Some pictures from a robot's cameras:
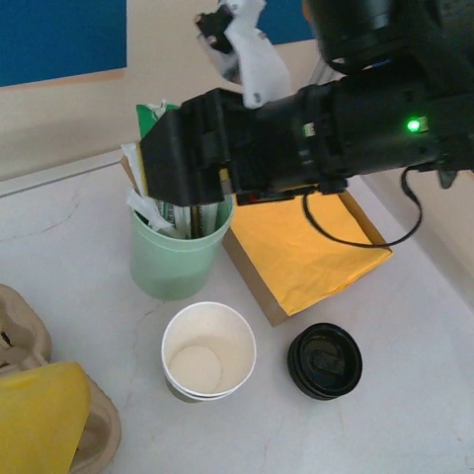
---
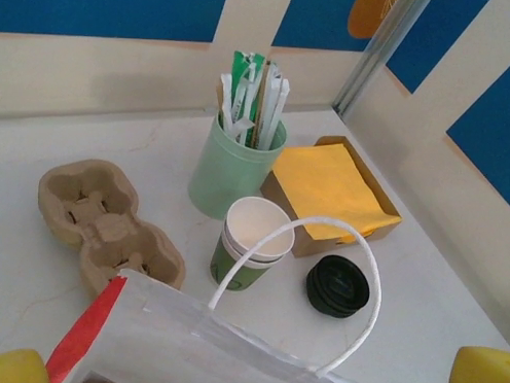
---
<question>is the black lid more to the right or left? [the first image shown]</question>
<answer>right</answer>
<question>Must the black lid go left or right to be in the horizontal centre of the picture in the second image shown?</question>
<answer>left</answer>
